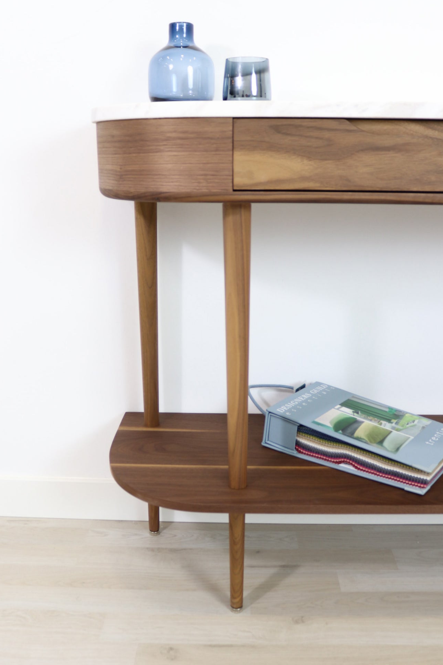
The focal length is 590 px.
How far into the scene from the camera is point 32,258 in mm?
1243

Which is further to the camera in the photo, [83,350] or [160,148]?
[83,350]

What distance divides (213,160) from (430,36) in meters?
0.61

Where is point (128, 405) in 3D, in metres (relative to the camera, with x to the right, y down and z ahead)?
(-0.21, 0.16, 1.32)

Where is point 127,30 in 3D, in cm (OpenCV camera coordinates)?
(-18, -58, 113)

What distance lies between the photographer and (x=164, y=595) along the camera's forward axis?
1.12m

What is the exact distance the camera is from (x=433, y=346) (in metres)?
1.29

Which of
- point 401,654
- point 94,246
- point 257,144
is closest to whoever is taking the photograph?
point 257,144

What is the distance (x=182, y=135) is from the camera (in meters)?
0.81

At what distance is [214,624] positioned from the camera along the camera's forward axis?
1051 millimetres

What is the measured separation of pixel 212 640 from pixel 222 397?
49cm

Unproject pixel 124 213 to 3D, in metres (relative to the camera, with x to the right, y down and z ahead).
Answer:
(-0.20, -0.24, 1.21)

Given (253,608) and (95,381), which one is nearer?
(253,608)

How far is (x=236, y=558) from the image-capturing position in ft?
3.40

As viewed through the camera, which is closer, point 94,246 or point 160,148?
point 160,148

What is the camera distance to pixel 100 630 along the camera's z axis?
1.03 metres

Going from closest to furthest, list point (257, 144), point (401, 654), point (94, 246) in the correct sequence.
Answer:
point (257, 144)
point (401, 654)
point (94, 246)

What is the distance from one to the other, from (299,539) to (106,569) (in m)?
0.42

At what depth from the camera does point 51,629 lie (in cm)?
104

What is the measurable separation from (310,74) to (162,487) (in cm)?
82

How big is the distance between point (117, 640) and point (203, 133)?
2.74ft

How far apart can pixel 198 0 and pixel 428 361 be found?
2.86ft

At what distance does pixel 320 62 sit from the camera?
1.14 m
